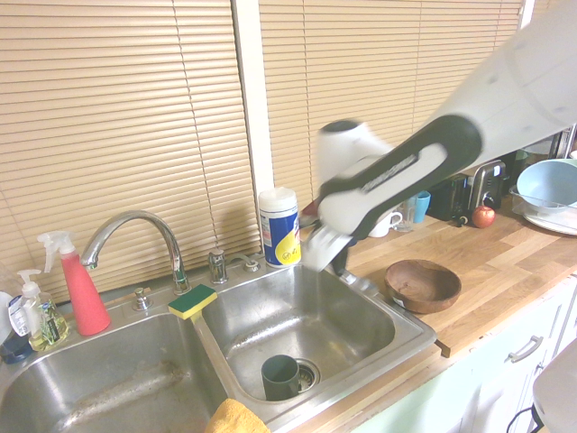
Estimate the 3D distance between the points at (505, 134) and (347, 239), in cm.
39.0
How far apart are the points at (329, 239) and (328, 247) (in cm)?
1.8
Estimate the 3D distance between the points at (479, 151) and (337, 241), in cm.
34.9
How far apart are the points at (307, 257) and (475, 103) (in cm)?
39.1
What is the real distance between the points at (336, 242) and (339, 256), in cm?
6.3
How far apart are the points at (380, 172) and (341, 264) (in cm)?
34.5
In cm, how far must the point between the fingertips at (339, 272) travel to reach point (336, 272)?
1.0
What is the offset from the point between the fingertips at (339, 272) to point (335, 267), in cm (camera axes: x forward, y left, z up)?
-2.1, 1.1, 1.5
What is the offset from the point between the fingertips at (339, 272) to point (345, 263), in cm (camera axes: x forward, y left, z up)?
-1.9, -1.1, 2.3
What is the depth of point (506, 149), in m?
0.400
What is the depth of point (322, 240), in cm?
64.9
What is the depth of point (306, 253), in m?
0.679
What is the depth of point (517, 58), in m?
0.369
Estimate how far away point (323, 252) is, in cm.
66.2
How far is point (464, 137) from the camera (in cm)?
39.0
